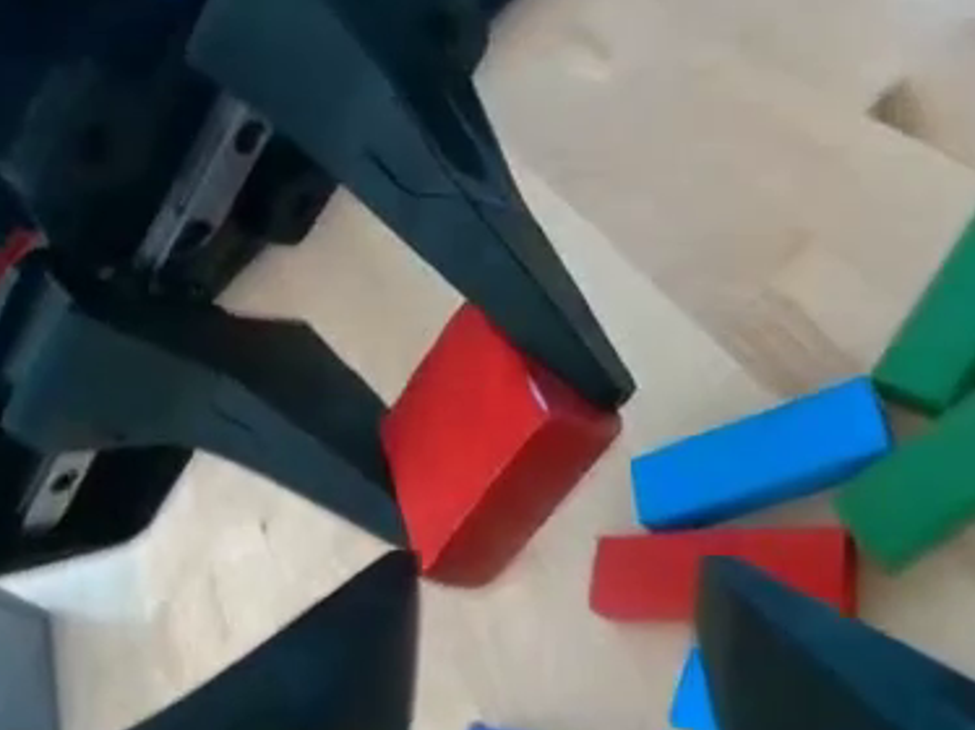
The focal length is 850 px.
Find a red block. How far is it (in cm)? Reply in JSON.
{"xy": [491, 447], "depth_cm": 11.4}
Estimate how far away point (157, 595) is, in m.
0.419
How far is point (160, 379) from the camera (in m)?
0.136
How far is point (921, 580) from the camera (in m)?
0.223
